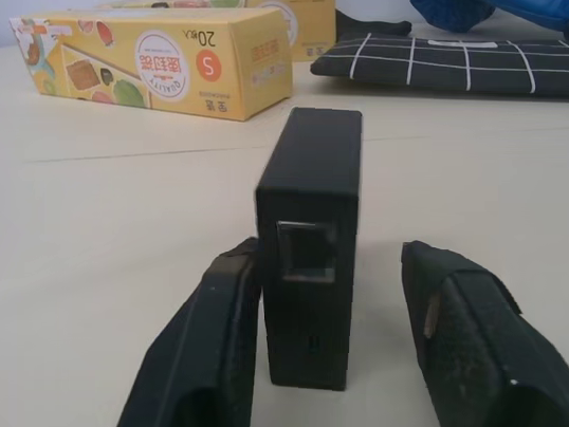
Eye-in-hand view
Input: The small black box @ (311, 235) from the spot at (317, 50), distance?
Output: Straight line: 36.3 cm.
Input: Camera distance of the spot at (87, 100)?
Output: Roughly 34.2 cm.
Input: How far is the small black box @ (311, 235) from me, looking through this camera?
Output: I'd estimate 8.1 cm.
